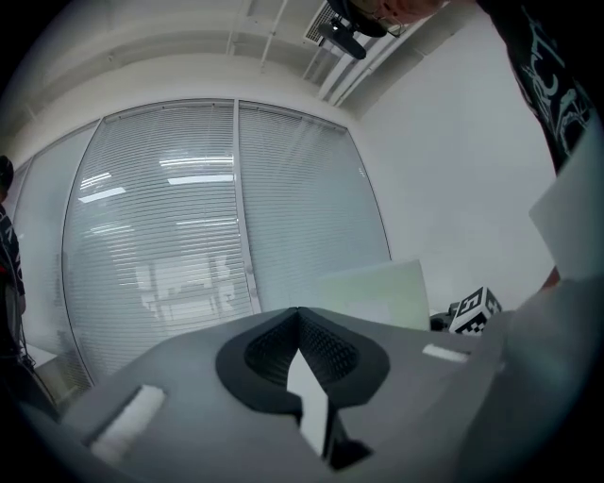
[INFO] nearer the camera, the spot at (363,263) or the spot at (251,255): The spot at (251,255).
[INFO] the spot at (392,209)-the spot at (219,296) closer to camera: The spot at (219,296).
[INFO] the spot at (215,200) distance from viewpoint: 58.6 cm.
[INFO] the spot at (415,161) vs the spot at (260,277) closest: The spot at (260,277).
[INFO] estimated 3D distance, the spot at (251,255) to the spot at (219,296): 22.8 cm.
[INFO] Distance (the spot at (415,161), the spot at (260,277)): 150.7 cm.
